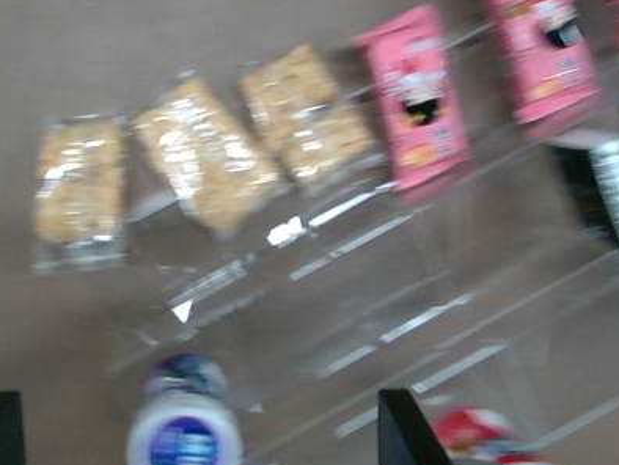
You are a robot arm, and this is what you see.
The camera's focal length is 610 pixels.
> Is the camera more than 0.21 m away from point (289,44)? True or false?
true
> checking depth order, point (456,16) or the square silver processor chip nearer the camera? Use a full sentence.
I can't spot any square silver processor chip.
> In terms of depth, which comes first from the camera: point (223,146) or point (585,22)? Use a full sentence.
Looking at point (223,146) and point (585,22), what sits nearer the lens is point (223,146).
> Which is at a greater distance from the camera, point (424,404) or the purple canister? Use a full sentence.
When point (424,404) and the purple canister are compared by camera distance, the farther is point (424,404).
